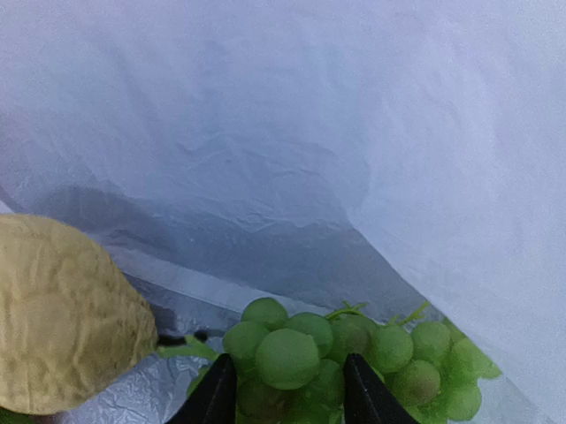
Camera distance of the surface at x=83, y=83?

Approx. 0.145 meters.

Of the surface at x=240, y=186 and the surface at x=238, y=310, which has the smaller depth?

The surface at x=238, y=310.

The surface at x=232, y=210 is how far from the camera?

Approx. 0.139 meters.

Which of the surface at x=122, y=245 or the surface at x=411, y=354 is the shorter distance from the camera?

The surface at x=411, y=354.

